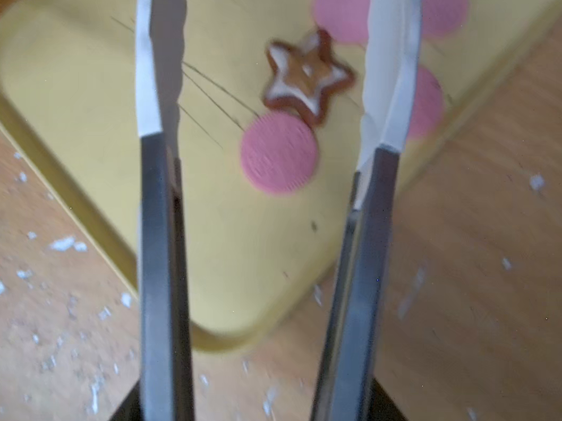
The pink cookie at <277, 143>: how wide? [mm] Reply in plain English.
To fit around the pink cookie at <277, 143>, the fingers should spread 42 mm.

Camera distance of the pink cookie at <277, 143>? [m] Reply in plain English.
The range from the camera to the pink cookie at <277, 143> is 0.194 m.

